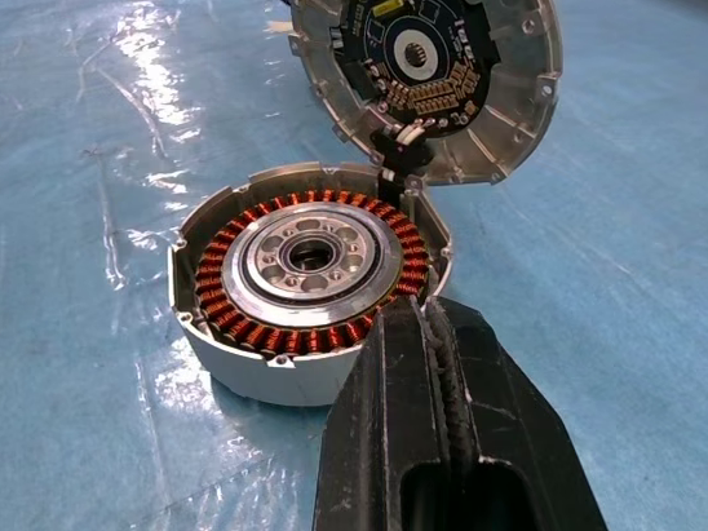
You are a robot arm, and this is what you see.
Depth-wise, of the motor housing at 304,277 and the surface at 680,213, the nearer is the motor housing at 304,277.
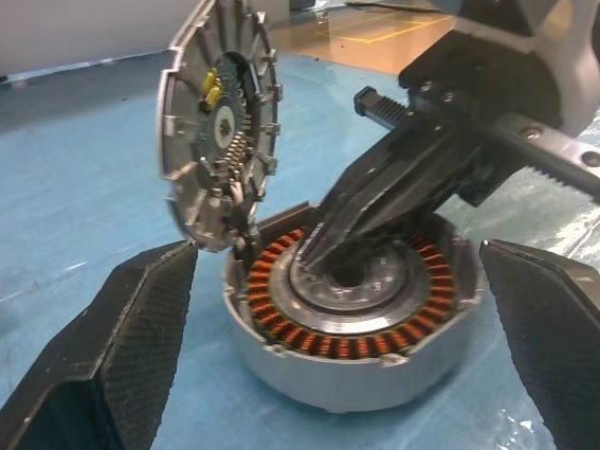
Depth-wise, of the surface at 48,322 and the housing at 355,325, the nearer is the housing at 355,325.
